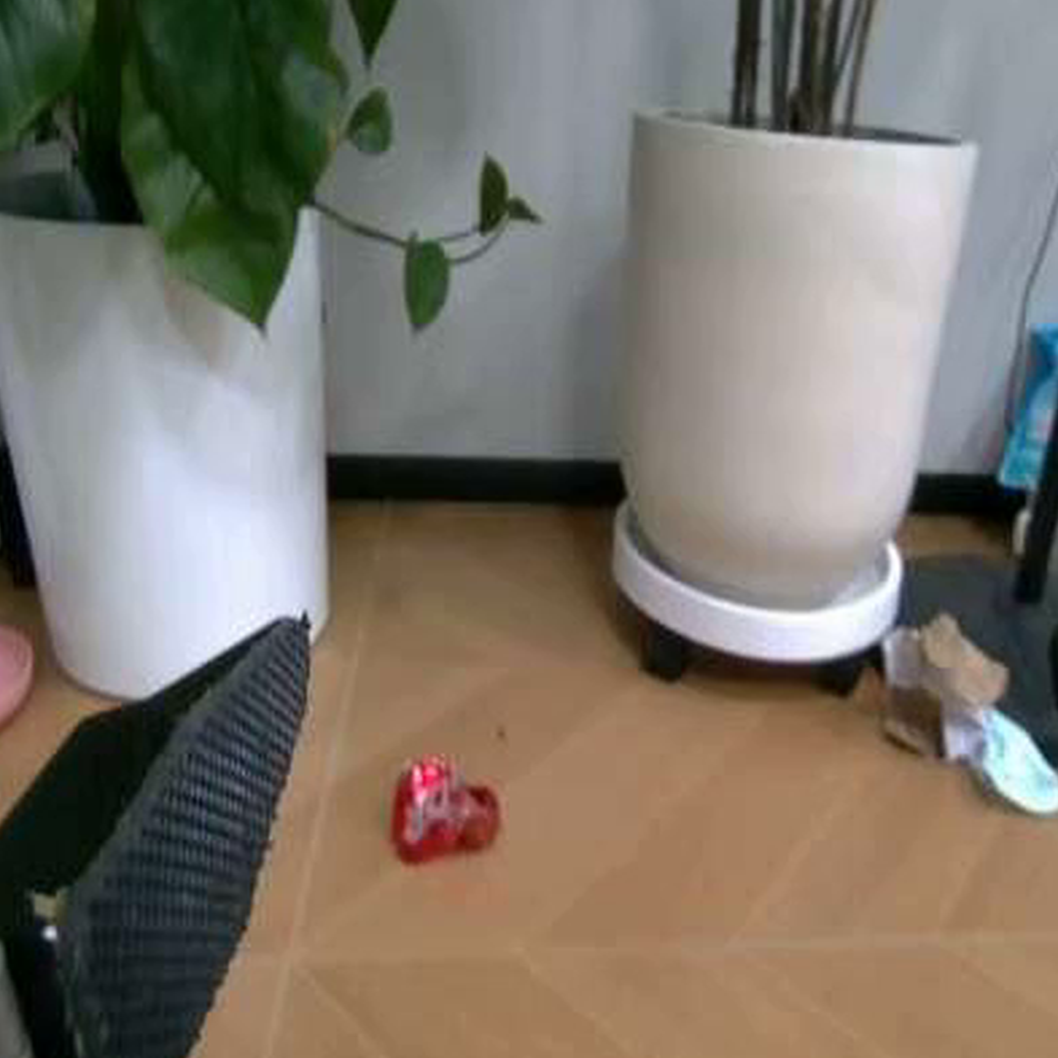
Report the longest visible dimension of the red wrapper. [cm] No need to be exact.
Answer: 11 centimetres
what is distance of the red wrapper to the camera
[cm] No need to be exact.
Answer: 87 centimetres
